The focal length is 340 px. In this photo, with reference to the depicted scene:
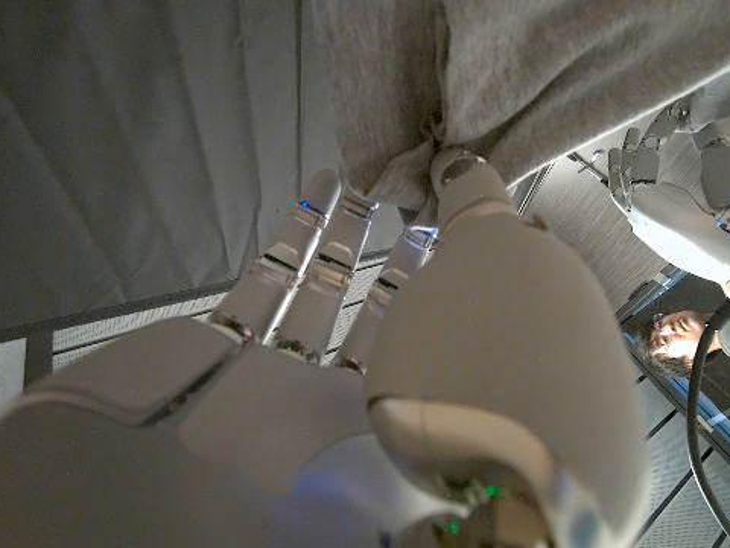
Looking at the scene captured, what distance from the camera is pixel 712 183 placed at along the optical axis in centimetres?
29.9

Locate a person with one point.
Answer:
(688, 338)

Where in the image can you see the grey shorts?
(536,76)

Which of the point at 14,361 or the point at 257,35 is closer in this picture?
the point at 257,35

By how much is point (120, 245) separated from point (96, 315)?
0.179 metres

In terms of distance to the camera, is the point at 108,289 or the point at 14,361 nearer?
the point at 108,289

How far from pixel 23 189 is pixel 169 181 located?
0.600 ft

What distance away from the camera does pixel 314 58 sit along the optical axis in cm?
55.7

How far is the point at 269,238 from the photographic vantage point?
0.755 meters

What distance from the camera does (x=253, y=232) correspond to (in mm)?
728

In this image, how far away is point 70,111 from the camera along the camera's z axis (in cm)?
47.2

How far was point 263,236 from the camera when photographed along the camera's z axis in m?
0.747

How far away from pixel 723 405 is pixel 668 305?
1.561 ft

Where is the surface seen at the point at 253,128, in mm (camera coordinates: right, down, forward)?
(-189, -228, 587)

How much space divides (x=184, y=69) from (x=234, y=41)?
0.079 m

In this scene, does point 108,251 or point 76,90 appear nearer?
point 76,90

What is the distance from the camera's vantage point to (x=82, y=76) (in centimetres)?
45.5

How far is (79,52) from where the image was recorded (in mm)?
438

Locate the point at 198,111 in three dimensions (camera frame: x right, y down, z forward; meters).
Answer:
(-0.255, -0.230, 0.535)
